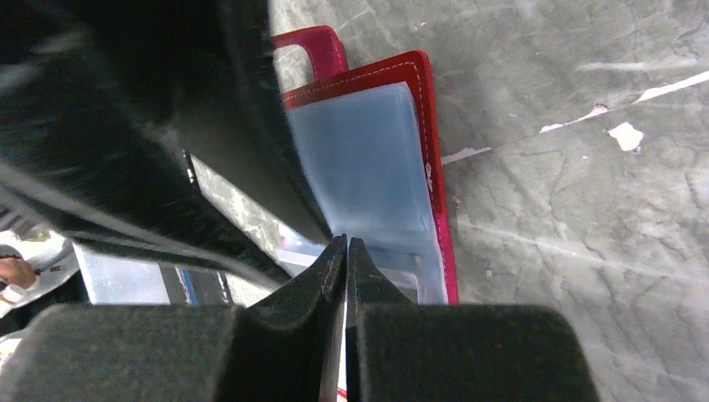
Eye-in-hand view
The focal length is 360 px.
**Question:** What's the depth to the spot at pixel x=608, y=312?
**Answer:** Estimated at 10.7 cm.

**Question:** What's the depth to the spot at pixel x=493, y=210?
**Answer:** Estimated at 12.4 cm.

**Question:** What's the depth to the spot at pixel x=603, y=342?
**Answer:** Estimated at 11.0 cm.

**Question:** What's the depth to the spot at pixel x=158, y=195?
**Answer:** Estimated at 8.4 cm.

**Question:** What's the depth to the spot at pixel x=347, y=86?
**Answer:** Estimated at 14.6 cm.

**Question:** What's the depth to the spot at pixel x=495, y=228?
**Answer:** Estimated at 12.5 cm.

